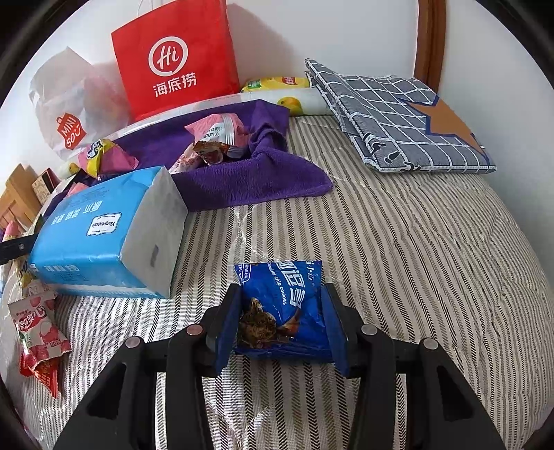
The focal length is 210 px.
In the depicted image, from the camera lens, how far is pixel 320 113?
312mm

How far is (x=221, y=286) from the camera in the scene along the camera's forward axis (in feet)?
0.432

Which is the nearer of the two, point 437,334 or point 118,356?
point 118,356

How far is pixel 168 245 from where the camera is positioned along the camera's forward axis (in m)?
0.135

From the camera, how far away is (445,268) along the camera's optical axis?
12.5 centimetres

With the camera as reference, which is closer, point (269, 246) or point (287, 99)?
point (269, 246)

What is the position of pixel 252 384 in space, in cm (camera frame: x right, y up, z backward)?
(-1.5, -7.8, -9.1)

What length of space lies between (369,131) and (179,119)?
288mm

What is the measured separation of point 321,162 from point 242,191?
99 millimetres

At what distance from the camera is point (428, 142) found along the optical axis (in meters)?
0.204

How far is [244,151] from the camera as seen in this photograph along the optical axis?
18.5 cm

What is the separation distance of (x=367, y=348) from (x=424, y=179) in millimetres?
209

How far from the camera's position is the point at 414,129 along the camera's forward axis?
225 mm

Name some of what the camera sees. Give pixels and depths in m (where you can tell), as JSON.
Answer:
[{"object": "plain white wall", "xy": [312, 35]}, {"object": "glossy blue cookie packet", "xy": [284, 308], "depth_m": 0.104}, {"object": "folded checked cloth", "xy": [398, 118], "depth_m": 0.242}, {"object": "bed", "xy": [416, 242], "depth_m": 0.142}]

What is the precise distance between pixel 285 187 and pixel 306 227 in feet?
0.134

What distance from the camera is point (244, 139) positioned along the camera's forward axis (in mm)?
184

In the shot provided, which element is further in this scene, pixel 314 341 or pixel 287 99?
pixel 287 99

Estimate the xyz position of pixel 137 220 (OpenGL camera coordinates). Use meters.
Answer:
(-0.081, 0.008, -0.100)
